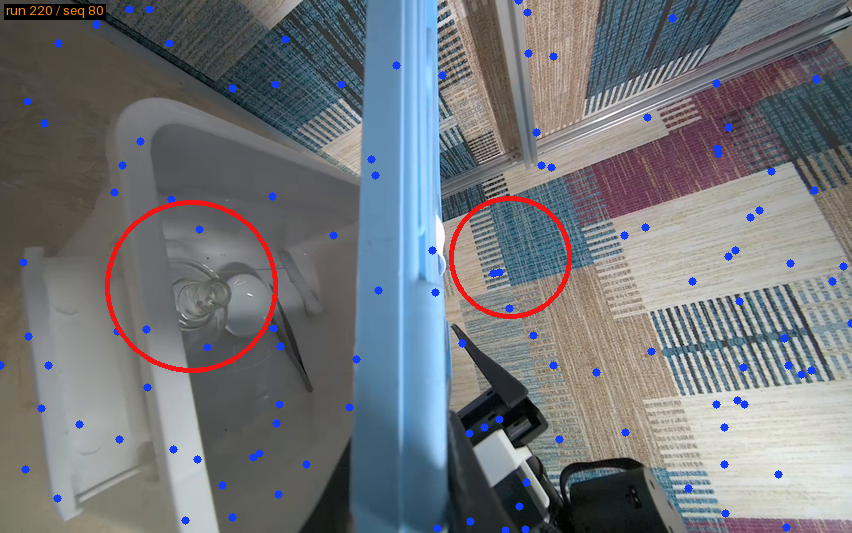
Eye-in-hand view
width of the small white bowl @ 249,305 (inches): 2.2
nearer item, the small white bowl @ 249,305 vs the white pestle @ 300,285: small white bowl
